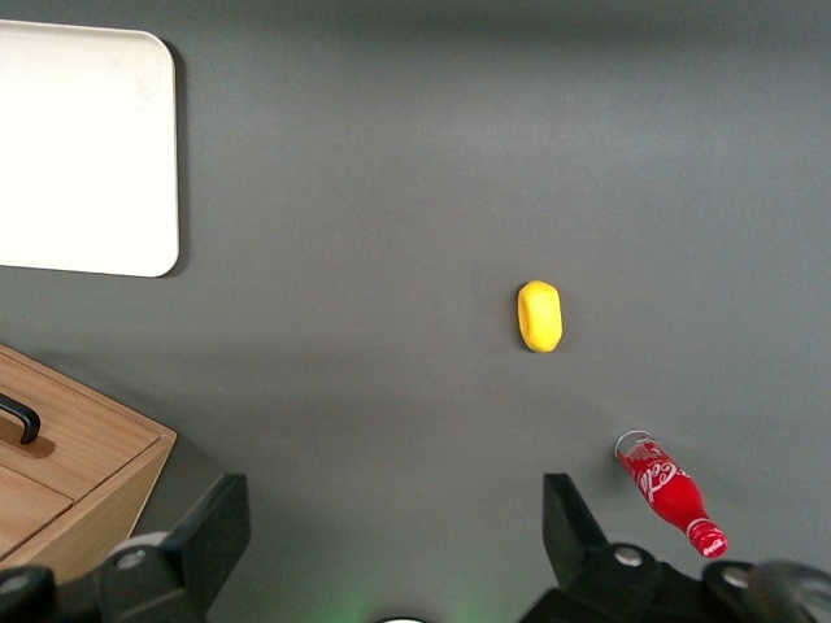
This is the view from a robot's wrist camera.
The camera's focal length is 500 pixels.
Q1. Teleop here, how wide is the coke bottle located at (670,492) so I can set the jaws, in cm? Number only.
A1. 4.8

